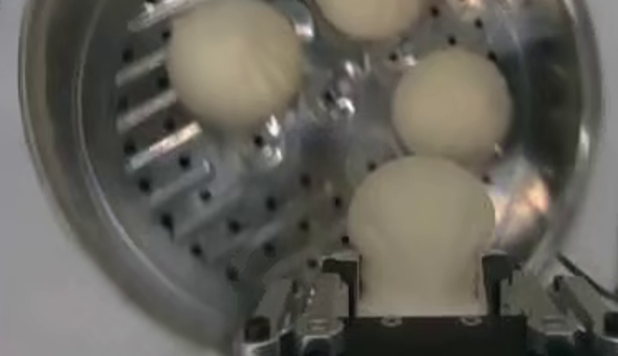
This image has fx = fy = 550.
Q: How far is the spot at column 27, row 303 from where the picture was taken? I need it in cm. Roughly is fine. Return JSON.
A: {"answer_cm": 45}
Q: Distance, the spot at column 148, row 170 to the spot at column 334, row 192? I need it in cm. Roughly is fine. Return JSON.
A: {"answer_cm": 11}
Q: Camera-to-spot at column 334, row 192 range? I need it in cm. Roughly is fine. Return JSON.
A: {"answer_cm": 34}
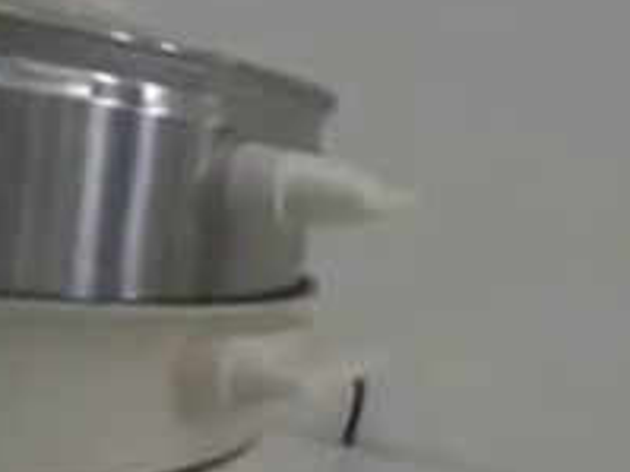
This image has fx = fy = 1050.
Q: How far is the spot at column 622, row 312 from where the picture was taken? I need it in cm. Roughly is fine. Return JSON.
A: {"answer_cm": 67}
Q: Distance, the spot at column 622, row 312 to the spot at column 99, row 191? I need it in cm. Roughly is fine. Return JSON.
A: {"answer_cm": 46}
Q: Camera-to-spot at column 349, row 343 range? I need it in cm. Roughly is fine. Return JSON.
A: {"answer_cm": 72}
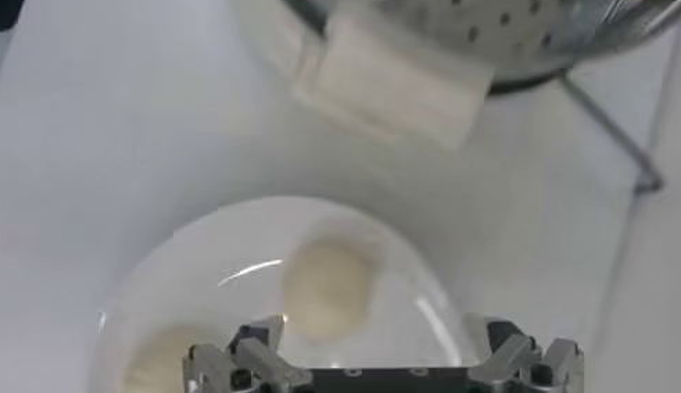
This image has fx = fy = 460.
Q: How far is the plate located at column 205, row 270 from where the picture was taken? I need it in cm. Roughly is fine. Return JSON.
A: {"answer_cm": 37}
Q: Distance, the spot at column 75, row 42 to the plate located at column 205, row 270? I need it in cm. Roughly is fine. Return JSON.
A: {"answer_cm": 20}
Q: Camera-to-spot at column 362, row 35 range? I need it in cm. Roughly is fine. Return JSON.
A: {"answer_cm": 21}
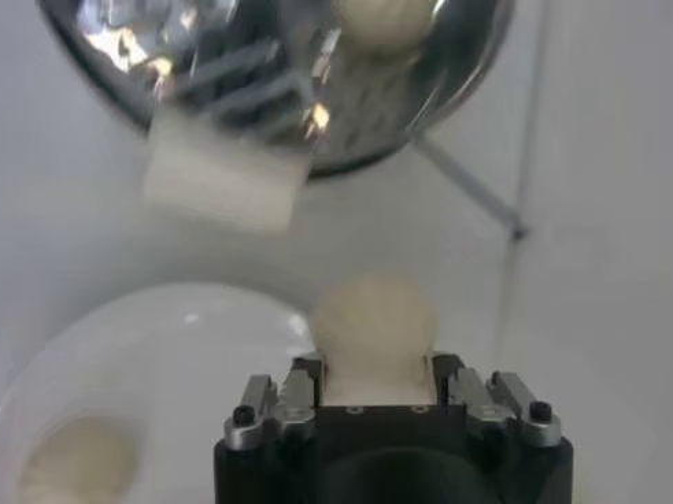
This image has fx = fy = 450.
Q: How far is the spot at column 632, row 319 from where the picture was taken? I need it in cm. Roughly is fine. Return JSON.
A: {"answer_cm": 58}
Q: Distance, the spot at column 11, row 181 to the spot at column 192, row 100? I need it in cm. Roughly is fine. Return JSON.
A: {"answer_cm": 21}
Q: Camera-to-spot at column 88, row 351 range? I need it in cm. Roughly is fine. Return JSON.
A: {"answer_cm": 38}
